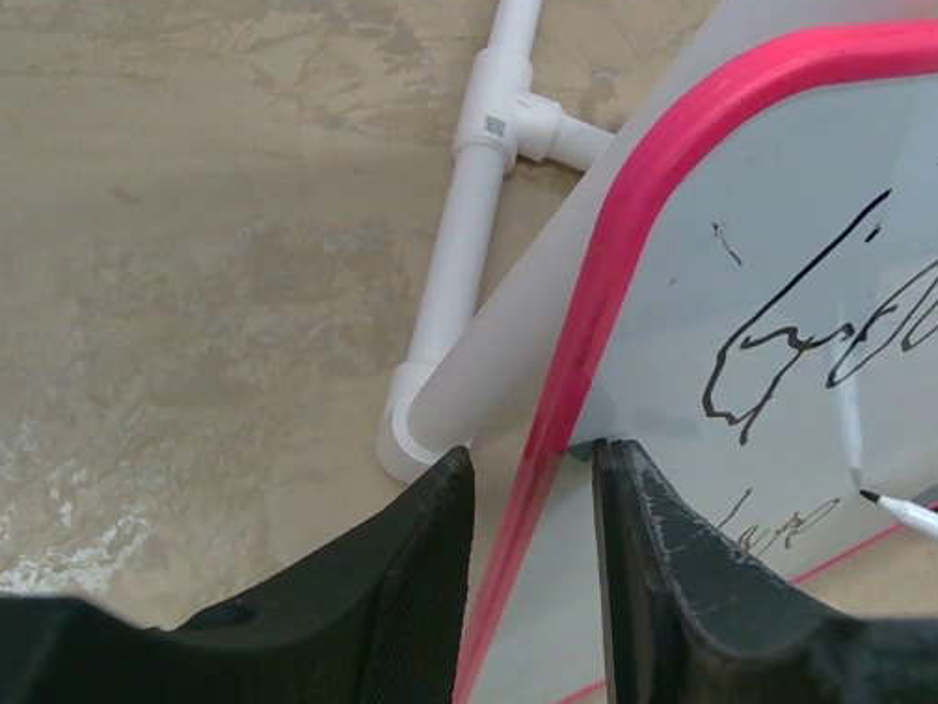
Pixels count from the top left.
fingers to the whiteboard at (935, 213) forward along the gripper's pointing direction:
3.2 cm
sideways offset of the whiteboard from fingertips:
7.2 cm to the right
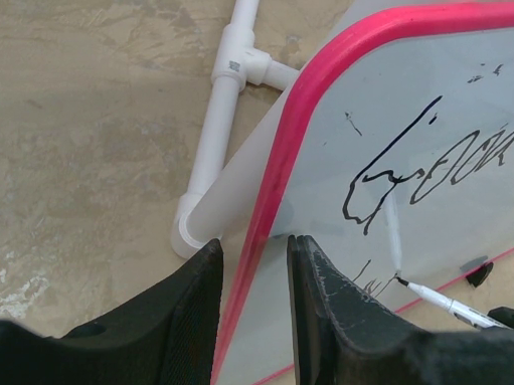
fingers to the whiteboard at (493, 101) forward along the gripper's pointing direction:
3.6 cm
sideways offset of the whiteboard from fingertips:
8.0 cm to the right
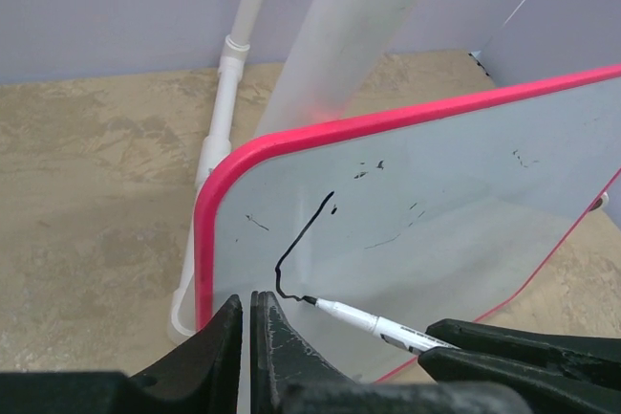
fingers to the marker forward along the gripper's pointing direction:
0.5 cm
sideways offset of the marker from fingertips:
6.0 cm to the right
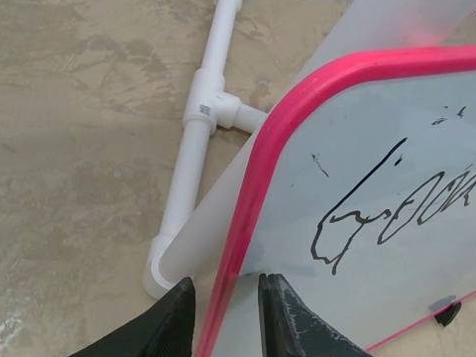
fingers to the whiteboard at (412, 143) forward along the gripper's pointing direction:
2.3 cm
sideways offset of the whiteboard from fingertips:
5.6 cm to the right
